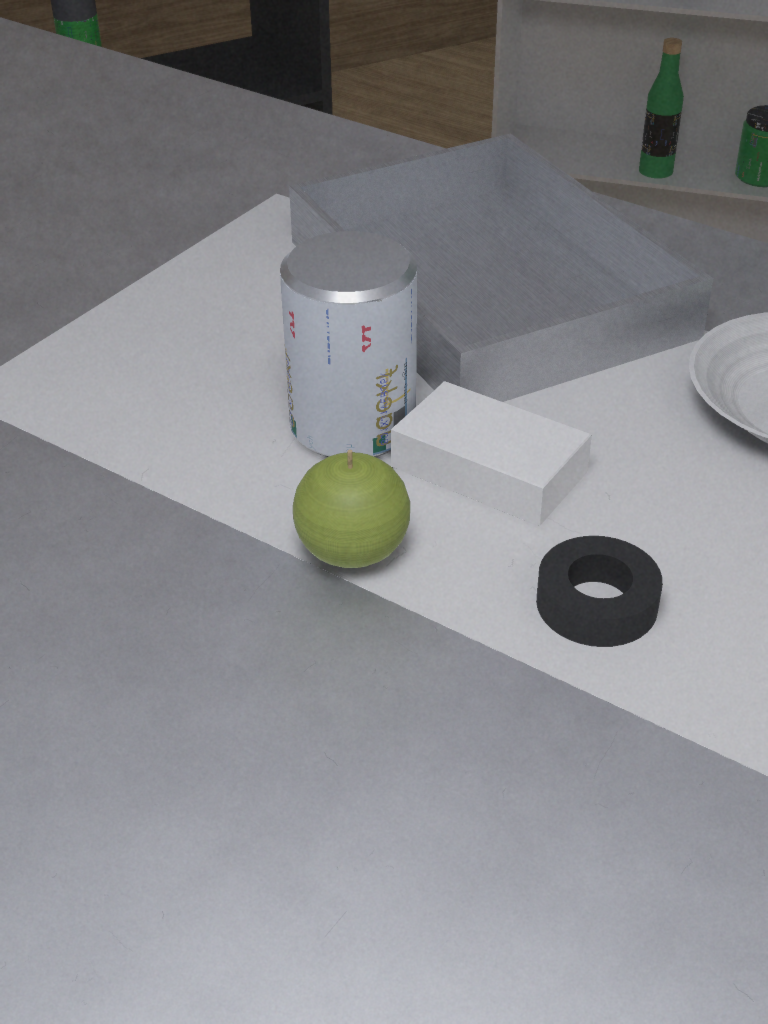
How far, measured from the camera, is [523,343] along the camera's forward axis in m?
0.787

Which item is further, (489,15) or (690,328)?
(489,15)

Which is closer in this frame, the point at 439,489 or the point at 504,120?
the point at 439,489

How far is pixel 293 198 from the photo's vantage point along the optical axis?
932 millimetres

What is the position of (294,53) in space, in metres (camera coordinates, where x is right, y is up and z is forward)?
(-0.133, 0.680, 1.983)

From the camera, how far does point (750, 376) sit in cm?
81.8

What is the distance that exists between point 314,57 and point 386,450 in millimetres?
1322

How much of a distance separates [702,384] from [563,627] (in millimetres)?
209

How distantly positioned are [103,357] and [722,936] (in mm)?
519

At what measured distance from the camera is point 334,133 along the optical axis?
1.102 m

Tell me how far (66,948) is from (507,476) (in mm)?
326

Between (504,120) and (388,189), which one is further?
(504,120)

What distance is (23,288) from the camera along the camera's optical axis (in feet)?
3.001

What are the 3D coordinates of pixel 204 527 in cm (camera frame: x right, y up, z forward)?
(-9.7, -0.8, 72.0)

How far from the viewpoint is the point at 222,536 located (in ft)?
2.344

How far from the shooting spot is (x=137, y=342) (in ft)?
2.825

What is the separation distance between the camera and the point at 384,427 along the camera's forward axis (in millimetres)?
751

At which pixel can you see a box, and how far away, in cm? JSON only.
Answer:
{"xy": [491, 452], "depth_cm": 72.4}
